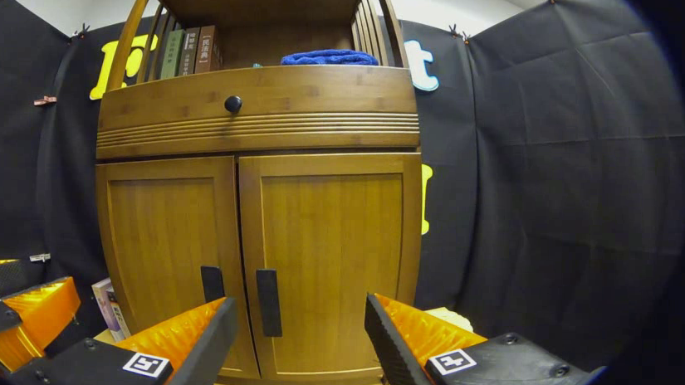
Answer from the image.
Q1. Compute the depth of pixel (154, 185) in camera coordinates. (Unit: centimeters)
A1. 35.9 centimeters.

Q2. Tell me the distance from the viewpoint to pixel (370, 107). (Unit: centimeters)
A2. 40.1 centimeters.

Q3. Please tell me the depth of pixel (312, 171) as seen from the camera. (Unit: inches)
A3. 15.4 inches.

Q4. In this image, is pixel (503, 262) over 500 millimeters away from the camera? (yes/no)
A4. Yes.

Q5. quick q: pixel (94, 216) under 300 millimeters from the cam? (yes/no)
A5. No.

